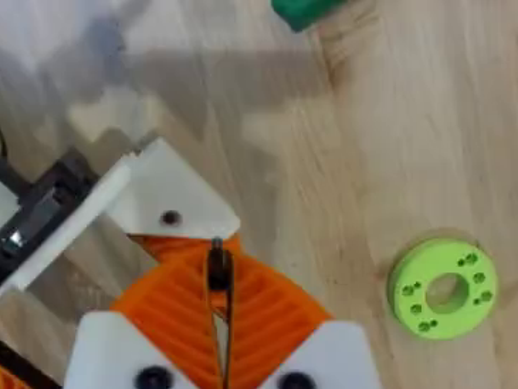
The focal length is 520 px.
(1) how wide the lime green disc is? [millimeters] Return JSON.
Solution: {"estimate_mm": 87}
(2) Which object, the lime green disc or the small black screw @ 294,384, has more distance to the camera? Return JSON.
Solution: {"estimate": "lime green disc"}
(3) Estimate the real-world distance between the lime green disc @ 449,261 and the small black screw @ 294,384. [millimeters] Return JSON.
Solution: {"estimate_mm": 332}
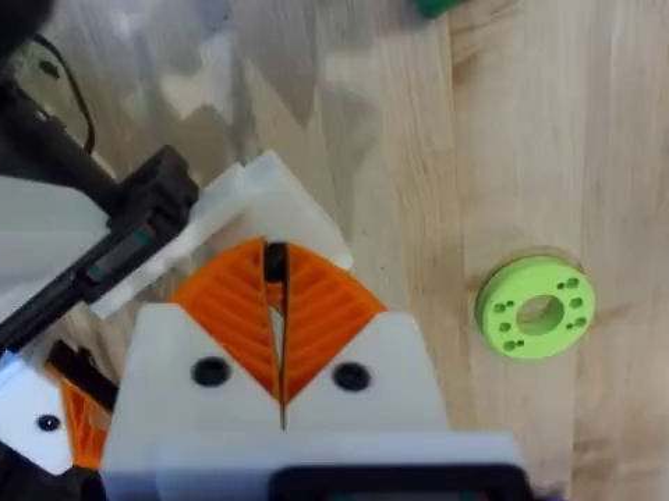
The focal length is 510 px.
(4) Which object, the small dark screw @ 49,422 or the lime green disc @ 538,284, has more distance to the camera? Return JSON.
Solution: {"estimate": "lime green disc"}
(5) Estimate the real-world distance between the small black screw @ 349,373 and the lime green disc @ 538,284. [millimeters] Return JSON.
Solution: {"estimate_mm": 311}
